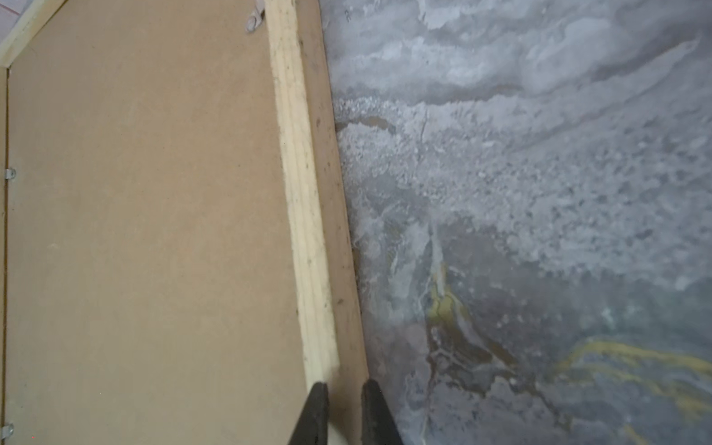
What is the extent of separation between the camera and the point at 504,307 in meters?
0.10

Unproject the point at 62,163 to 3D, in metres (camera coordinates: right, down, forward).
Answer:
(-0.211, -0.040, 0.211)

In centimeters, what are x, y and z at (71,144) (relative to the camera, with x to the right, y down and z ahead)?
(-20.1, -5.2, 20.7)

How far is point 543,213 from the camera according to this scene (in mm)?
92

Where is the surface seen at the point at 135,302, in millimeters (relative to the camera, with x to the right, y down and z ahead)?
(-121, 41, 162)

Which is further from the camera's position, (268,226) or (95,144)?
(95,144)

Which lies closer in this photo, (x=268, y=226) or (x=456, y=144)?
(x=456, y=144)

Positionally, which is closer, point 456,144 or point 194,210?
point 456,144

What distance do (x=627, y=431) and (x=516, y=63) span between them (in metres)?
0.10

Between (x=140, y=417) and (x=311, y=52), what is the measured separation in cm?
18.8

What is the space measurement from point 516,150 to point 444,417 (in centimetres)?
8.3

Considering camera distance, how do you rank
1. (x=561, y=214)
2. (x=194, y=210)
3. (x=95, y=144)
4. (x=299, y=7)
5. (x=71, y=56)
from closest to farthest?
1. (x=561, y=214)
2. (x=299, y=7)
3. (x=194, y=210)
4. (x=95, y=144)
5. (x=71, y=56)

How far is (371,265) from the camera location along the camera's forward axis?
0.377 ft

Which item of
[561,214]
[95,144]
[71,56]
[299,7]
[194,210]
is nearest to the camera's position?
[561,214]

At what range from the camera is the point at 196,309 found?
141mm

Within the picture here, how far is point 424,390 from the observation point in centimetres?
10.3

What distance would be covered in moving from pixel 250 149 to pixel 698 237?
146 mm

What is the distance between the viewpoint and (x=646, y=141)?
3.28 inches

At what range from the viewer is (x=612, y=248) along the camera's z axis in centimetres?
8.5

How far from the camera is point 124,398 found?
16.1 centimetres

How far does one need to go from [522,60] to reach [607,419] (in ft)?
0.32

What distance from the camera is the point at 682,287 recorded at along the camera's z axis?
0.08 m

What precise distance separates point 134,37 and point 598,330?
259 millimetres
